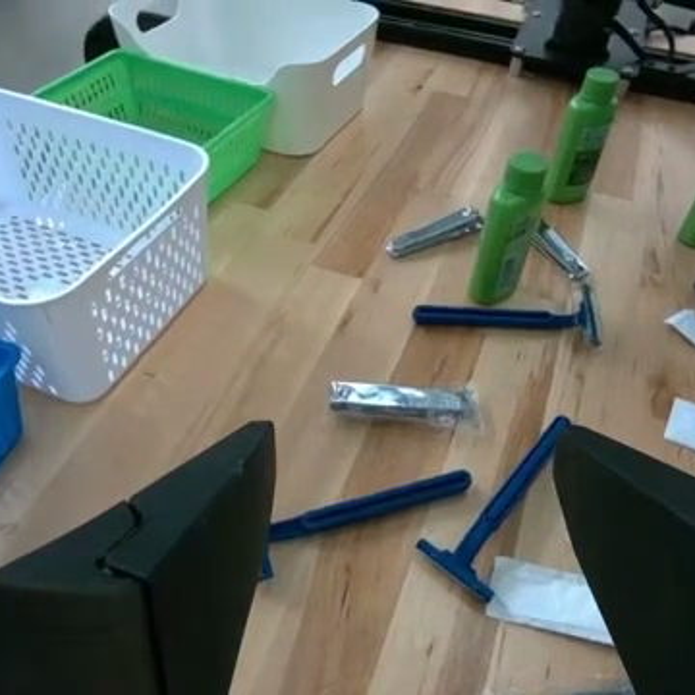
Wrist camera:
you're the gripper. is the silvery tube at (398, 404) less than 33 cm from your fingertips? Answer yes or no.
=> yes
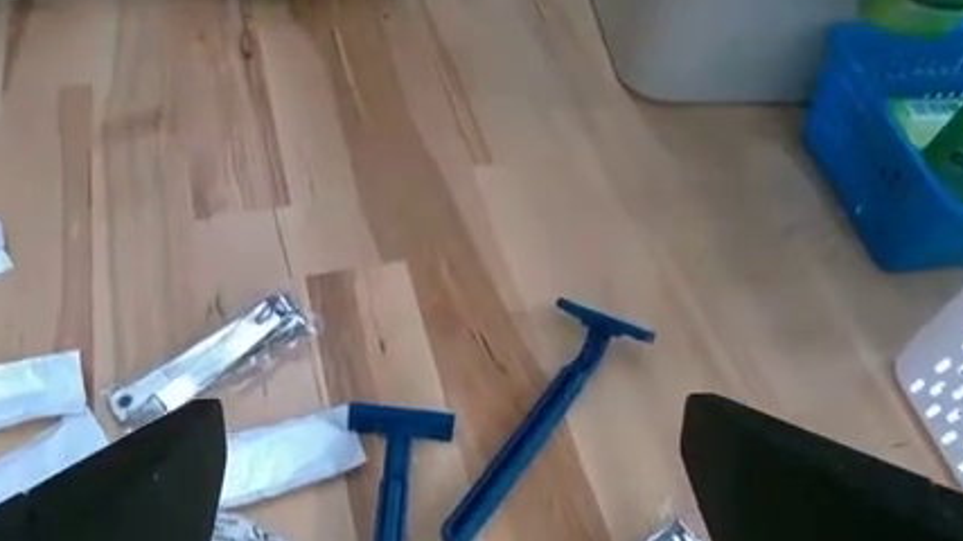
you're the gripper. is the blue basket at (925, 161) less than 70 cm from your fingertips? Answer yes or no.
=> yes
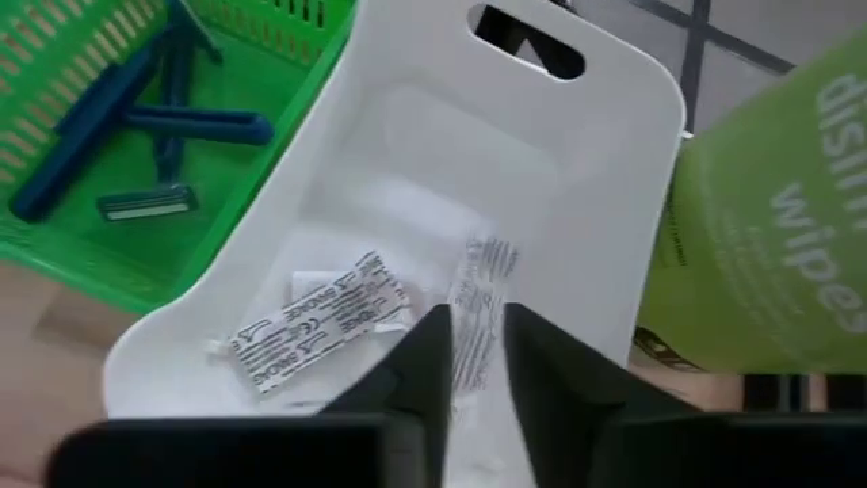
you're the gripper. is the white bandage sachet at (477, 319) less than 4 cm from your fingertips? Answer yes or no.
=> no
